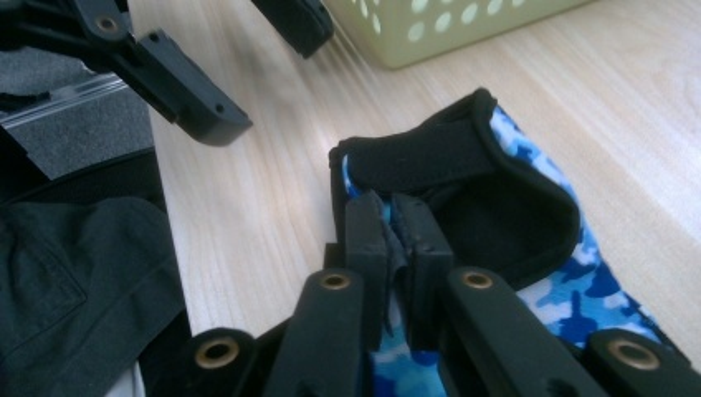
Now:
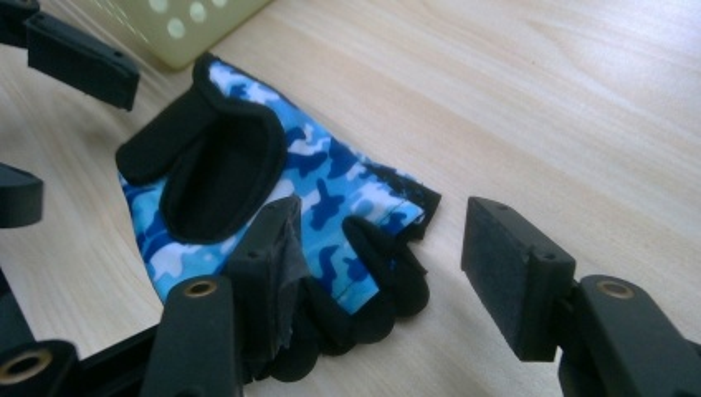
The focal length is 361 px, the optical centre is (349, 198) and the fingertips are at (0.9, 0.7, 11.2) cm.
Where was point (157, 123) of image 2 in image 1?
[412, 139]
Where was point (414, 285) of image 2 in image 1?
out of view
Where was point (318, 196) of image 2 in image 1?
[569, 310]
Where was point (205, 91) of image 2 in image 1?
[483, 134]
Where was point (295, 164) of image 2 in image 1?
[567, 268]
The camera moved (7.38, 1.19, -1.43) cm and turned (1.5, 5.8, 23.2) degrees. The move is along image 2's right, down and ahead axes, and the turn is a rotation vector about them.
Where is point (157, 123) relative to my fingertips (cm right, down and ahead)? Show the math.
Match in image 1: (412, 139)
Lens distortion: small
Without the rotation = (412, 139) rotated by (-1.5, -5.8, -23.2) degrees = (350, 136)
Disparity in x = 350 - 157 = 193 px
Pixels from centre = 350 - 349 = 1 px
Depth = (focal length × move right - pixels from centre × move ahead) / disparity = (361 × 7.38 - 1 × (-1.43)) / 193 = (2664.18 - (-1.43)) / 193 = 2665.61 / 193 = 13.8 cm
Right of the camera = (x - centre x) × depth / focal length = (157 - 349) × 13.8 / 361 = -7.3 cm
Down from the camera = (y - centre y) × depth / focal length = (123 - 198) × 13.8 / 361 = -2.9 cm
From the fingertips = (right, down, depth) - fingertips = (-7.3, -2.9, 13.8) - (0.9, 0.7, 11.2) = (-8.2, -3.6, 2.6) cm
Between the fingers? no
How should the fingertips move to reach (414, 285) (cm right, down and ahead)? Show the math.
Match in image 1: out of view, so can't triangulate
Depth by eye ≈ 12.0 cm
Right of the camera = (x - centre x) × depth / focal length = (414 - 349) × 12.0 / 361 = 2.2 cm
Down from the camera = (y - centre y) × depth / focal length = (285 - 198) × 12.0 / 361 = 2.9 cm
From the fingertips = (right, down, depth) - fingertips = (2.2, 2.9, 12.0) - (0.9, 0.7, 11.2) = (1.3, 2.2, 0.8) cm
Between the fingers? no
